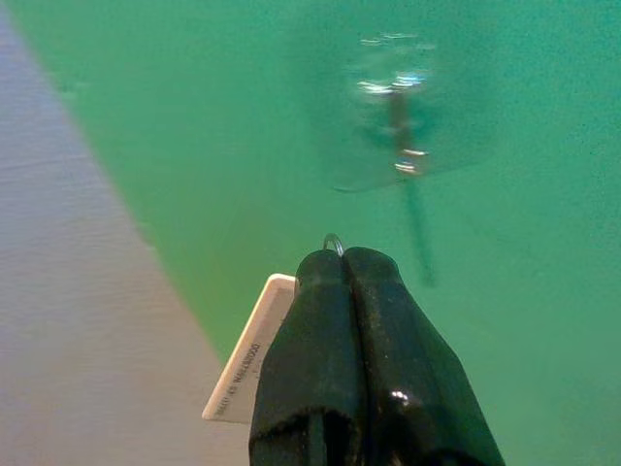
Give an estimate of the distance between the white paper tag seen at (247, 365) and the point at (315, 128). Report lengths in metres. Answer: 0.079 m
Need to know how much deeper the point at (133, 286) is than the small metal hook seen at (402, 132). Report lengths in metres. Answer: 0.056 m
Say whether the white paper tag seen at (247, 365) is located less than 0.2 m from the camera that shot this. Answer: yes
